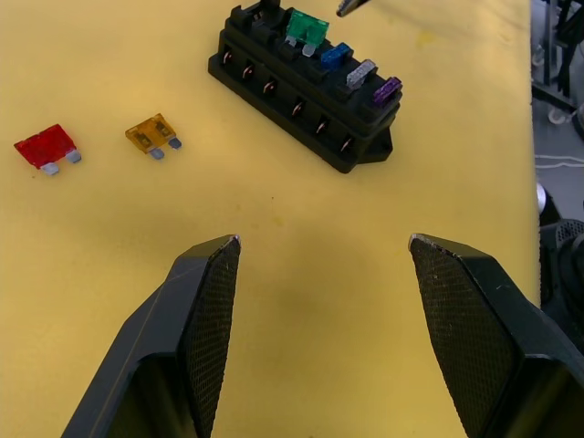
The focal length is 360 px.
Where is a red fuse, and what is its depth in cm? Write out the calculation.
Position in the image: (46, 148)
Edges: (29, 162), (71, 139)
Span in pixels = √((71 - 29)² + (162 - 139)²) = 48 px
Real span ≈ 1.9 cm
Distance = focal length · real span / span in pixels = 360 · 1.9 / 48 = 14.2 cm
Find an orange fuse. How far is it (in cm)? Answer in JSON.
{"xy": [152, 134], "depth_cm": 16.4}
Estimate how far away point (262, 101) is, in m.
0.183
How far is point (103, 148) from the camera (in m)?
0.163
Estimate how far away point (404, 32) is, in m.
0.258
